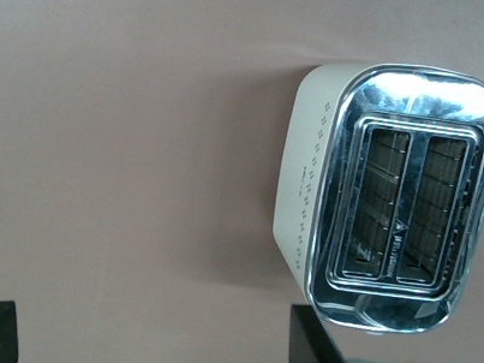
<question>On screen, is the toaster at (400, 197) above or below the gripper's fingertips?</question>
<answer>Above.</answer>
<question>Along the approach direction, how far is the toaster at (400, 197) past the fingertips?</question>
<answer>Approximately 0.251 metres.</answer>
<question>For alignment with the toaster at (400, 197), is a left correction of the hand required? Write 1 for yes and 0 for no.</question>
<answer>0</answer>
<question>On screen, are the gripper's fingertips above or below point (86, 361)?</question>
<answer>Above.</answer>
